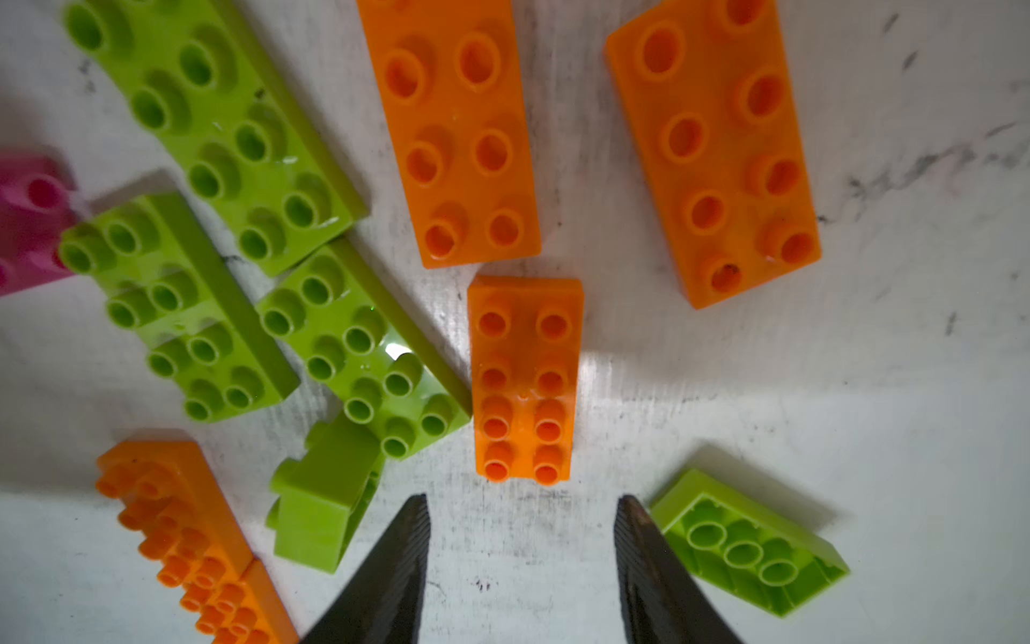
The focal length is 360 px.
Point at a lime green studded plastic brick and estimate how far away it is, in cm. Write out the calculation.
Location: (178, 312)
Edge pixels: (140, 338), (233, 277)
Span in pixels = sqrt((233 - 140)^2 + (338 - 277)^2) = 111 px
Physical span ≈ 3.4 cm
Depth = focal length * physical span / span in pixels = 360 * 3.4 / 111 = 11.0 cm
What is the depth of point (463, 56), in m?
0.08
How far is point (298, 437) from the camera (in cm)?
13.5
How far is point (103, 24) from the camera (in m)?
0.08
